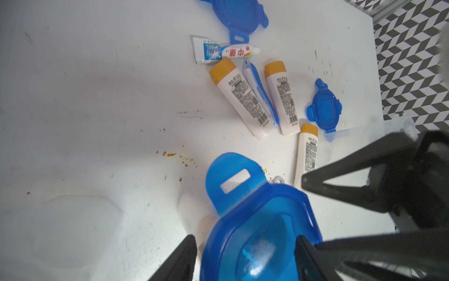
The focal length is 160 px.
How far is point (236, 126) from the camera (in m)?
0.249
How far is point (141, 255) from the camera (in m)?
0.179
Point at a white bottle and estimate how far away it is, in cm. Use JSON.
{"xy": [276, 75], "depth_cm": 26.7}
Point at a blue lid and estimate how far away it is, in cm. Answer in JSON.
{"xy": [325, 109], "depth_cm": 34.5}
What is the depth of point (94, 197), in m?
0.162
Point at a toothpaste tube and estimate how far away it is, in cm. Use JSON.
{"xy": [209, 53], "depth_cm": 22.3}
